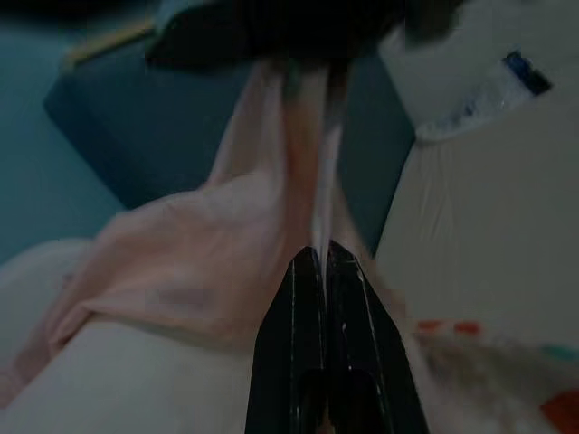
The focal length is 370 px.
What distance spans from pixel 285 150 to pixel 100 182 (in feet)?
1.498

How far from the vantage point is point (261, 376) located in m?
0.066

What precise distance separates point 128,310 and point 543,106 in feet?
3.576

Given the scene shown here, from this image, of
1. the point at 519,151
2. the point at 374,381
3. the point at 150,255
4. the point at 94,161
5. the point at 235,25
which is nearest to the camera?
the point at 374,381

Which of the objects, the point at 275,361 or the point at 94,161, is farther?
the point at 94,161

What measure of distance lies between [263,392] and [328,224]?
2.01 inches

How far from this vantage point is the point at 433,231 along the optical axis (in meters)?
0.785

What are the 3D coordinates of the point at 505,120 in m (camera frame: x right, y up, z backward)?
(0.558, 0.248, -0.964)

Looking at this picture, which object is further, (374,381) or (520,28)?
(520,28)

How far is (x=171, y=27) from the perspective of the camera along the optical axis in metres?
0.112

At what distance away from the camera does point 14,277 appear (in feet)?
1.234

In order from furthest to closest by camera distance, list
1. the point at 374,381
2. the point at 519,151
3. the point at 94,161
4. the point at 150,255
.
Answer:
the point at 519,151, the point at 94,161, the point at 150,255, the point at 374,381

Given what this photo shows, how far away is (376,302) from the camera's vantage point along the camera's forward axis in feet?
0.261

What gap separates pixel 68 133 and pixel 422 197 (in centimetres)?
76.1

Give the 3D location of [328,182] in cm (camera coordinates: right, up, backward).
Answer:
(1.1, 1.0, -11.0)

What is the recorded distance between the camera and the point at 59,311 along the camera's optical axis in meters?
0.220

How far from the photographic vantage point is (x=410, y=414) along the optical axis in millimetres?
60

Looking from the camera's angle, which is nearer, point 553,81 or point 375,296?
point 375,296

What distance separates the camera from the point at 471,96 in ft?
3.478

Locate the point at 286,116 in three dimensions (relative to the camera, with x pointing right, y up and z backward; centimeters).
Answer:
(-0.3, 3.6, -13.5)

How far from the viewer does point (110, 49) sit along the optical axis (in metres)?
0.466

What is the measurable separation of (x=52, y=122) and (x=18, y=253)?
0.578 feet

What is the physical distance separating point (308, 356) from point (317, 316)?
1.0 cm
